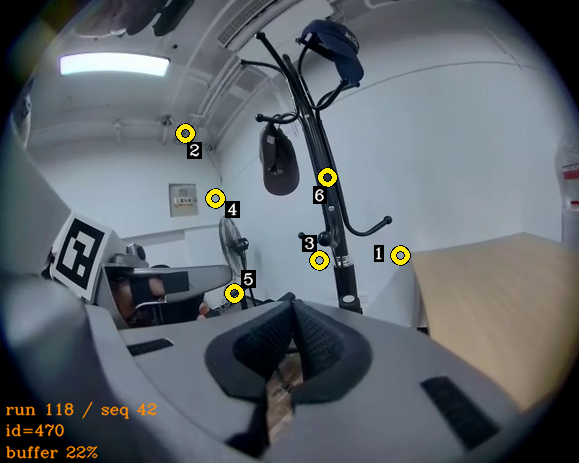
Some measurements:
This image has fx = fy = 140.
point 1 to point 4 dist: 291.9 cm
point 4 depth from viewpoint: 243.6 cm
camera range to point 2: 175.2 cm
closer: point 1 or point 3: point 1
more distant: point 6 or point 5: point 5
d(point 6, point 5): 126.3 cm
